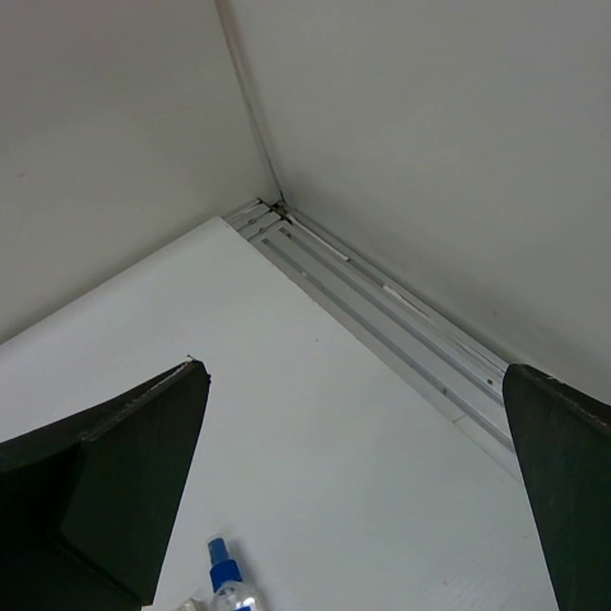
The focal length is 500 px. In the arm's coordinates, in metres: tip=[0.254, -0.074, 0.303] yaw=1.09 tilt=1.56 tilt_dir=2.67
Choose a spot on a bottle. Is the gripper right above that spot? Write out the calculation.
Bottle: at (235, 593)
Going straight down, the gripper lands at: (415, 589)
Offset right in the image ≈ -0.135 m
Offset up in the image ≈ -0.005 m
Image right, in the arm's axes = (cos(yaw), sin(yaw)) = (cos(1.09), sin(1.09)) = (0.462, 0.887)
Image up, in the arm's axes = (-sin(yaw), cos(yaw)) = (-0.887, 0.462)
Move = offset right * image right + offset up * image up = -0.135 * (0.462, 0.887) + (-0.005) * (-0.887, 0.462) = (-0.058, -0.122) m
Goal = tip + move = (0.254, -0.074) + (-0.058, -0.122) = (0.196, -0.196) m
Distance to move = sqrt((-0.058)^2 + (-0.122)^2) = 0.135 m
Lined up (within 0.02 m)? 0.135 >= 0.02, so no
